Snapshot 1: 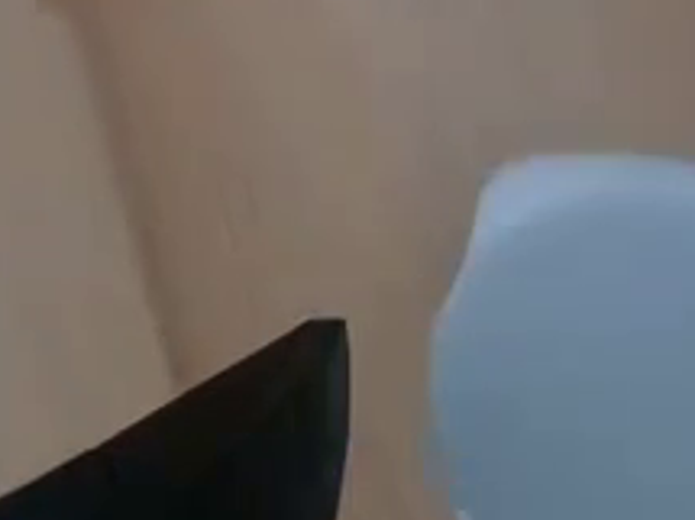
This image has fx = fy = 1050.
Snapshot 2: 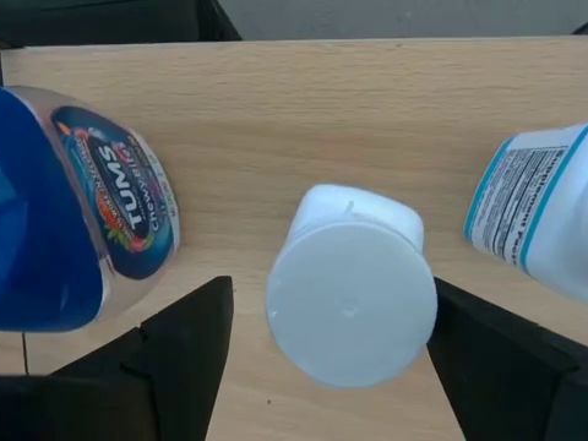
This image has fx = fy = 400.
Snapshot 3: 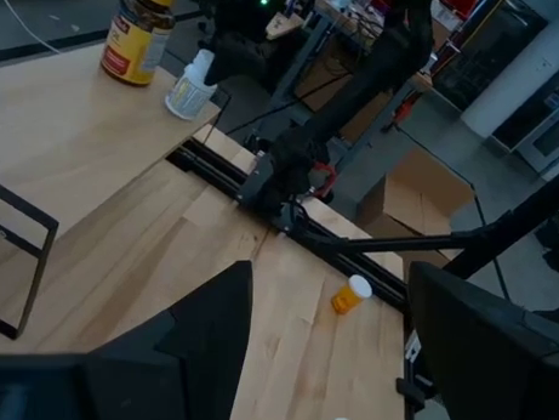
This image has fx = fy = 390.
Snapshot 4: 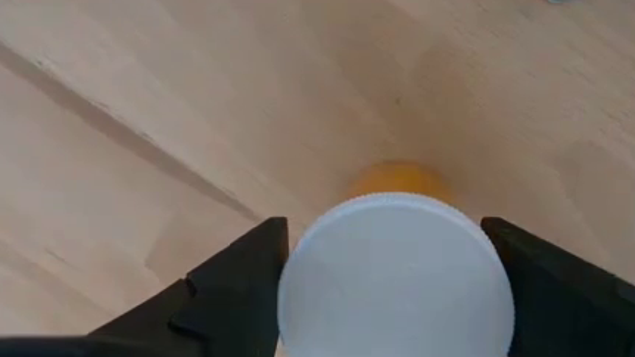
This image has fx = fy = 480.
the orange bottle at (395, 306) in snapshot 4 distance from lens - 8.7 cm
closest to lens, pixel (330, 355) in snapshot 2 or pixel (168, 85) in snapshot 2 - pixel (330, 355) in snapshot 2
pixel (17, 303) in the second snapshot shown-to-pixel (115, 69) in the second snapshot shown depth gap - 7.8 cm
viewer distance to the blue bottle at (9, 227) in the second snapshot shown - 9.1 cm
